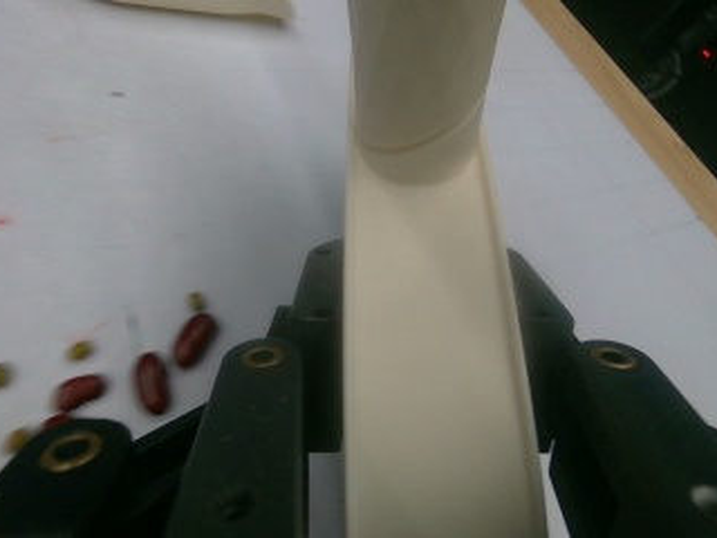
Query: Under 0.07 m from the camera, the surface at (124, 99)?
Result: No
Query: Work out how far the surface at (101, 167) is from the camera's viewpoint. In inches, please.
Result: Around 6.2 in
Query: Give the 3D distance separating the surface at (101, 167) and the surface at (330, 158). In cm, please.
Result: Around 8.0 cm
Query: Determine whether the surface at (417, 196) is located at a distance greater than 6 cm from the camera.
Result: Yes
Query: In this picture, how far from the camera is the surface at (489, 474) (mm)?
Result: Around 67 mm
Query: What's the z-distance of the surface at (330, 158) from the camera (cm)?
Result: Around 19.3 cm
